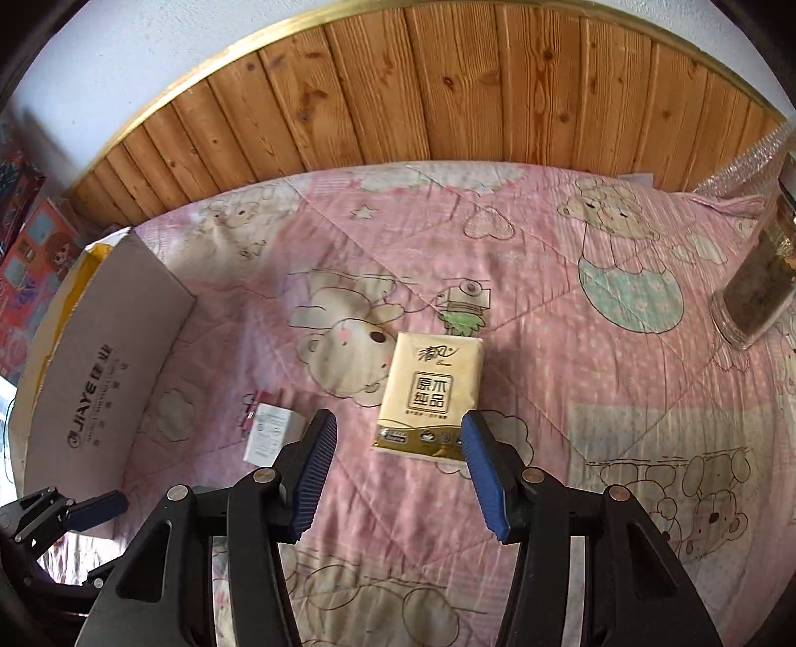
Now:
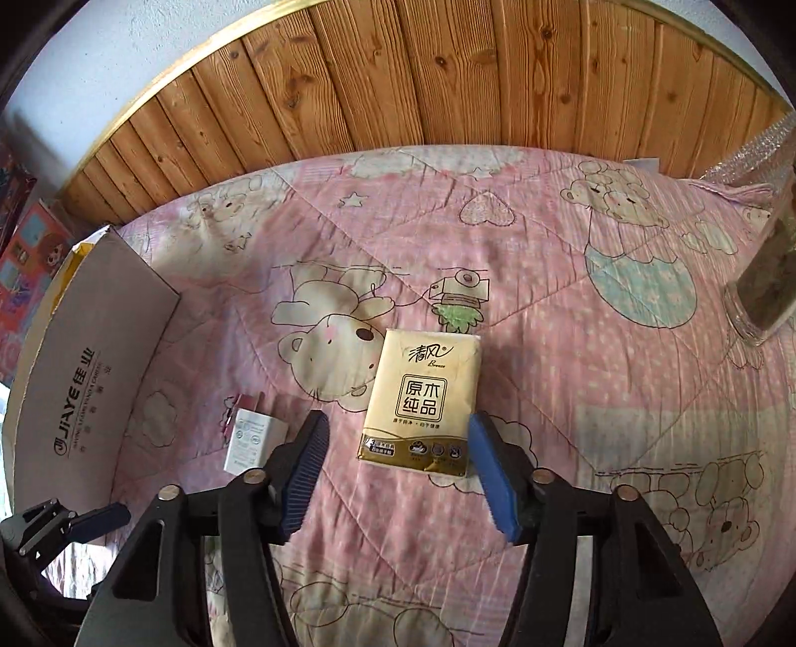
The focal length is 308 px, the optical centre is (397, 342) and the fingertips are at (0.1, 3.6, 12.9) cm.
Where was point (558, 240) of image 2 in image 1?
[554, 253]
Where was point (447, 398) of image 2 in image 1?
[453, 393]
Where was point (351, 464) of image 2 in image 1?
[365, 454]
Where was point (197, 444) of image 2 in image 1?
[214, 439]
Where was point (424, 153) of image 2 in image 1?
[431, 169]
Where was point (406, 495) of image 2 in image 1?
[416, 481]
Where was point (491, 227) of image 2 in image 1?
[492, 241]
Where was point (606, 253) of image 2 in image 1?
[598, 265]
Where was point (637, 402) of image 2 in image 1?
[624, 400]
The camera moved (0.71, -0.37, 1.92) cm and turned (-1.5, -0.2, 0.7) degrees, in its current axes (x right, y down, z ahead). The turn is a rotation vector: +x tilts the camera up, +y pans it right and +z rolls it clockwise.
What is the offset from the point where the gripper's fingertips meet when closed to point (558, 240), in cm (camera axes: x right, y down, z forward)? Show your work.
In image 1: (554, 253)
Lens distortion: too large to triangulate
Estimated depth ≈ 19.4 cm
Right of the camera ≈ 11.7 cm
Down from the camera ≈ -7.5 cm
From the fingertips = (right, down, depth) − fingertips = (11.7, -7.5, 19.4) − (0.1, 3.6, 12.9) = (11.6, -11.1, 6.5) cm
Between the fingers? no
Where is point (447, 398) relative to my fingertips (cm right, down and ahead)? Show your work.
In image 1: (453, 393)
Lens distortion: small
With the camera's turn undone = (453, 393) rotated by (1.5, 0.2, -0.7) degrees = (454, 384)
Shift in y = 384 − 398 = -14 px
Pixels from centre = 384 − 342 = 42 px
Depth = (focal length × move down − pixels from centre × move ahead) ÷ shift = (308 × (-0.37) − 42 × 1.92) ÷ (-14) = (-113.96 − 80.64) ÷ (-14) = -194.6 ÷ (-14) = 13.9 cm
Right of the camera = (x − centre x) × depth ÷ focal length = (447 − 397) × 13.9 ÷ 308 = 2.3 cm
Down from the camera = (y − centre y) × depth ÷ focal length = (398 − 342) × 13.9 ÷ 308 = 2.5 cm
From the fingertips = (right, down, depth) − fingertips = (2.3, 2.5, 13.9) − (0.1, 3.6, 12.9) = (2.2, -1.1, 1.0) cm
Between the fingers? maybe
